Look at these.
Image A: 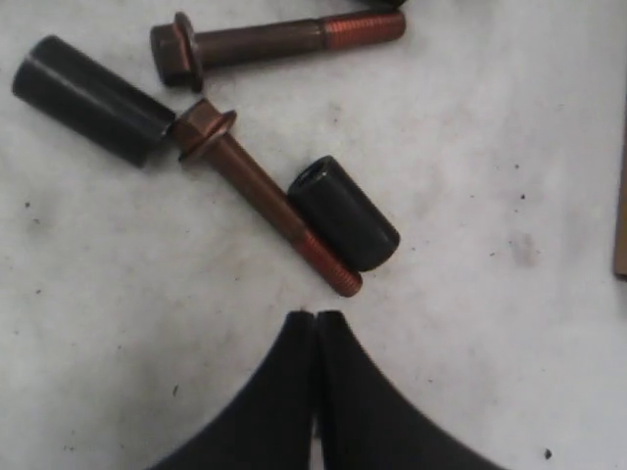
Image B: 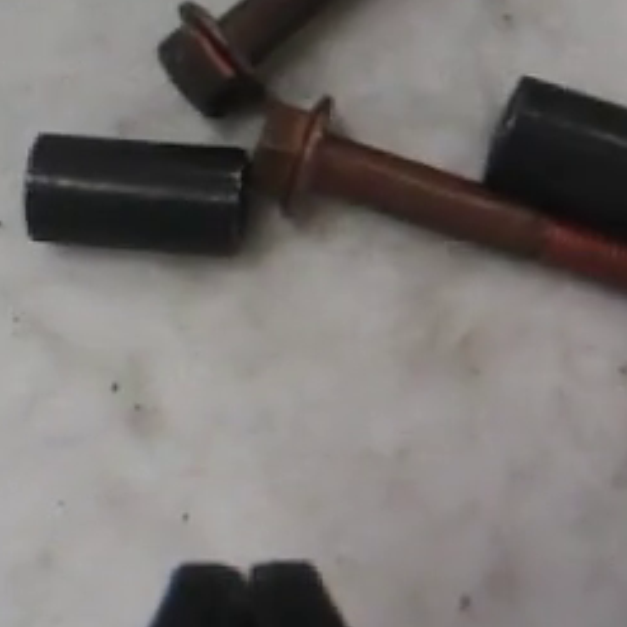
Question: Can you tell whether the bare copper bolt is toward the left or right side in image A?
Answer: left

